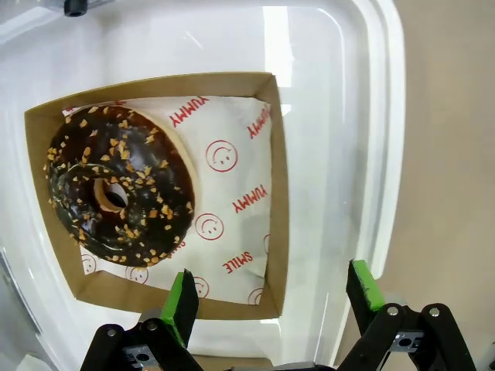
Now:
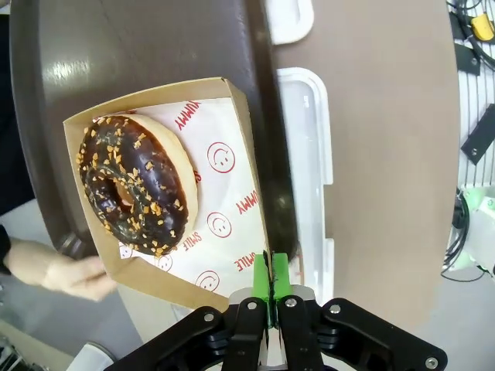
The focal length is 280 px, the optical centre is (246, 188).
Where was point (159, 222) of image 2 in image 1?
moved
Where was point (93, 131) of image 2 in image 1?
moved
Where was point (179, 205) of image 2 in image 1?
moved
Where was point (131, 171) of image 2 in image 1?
moved
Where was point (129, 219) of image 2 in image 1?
moved
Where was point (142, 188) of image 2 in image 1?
moved
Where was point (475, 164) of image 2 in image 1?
out of view
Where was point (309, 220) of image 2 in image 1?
[305, 336]
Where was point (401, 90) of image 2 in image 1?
out of view
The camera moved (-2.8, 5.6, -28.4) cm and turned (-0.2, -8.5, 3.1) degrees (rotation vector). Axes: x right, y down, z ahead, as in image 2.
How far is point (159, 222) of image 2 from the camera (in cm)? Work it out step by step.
Same point in image 1: it moved, so can't triangulate
Depth: about 14.1 cm
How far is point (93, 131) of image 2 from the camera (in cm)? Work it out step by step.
Same point in image 1: it moved, so can't triangulate
Depth: about 14.1 cm
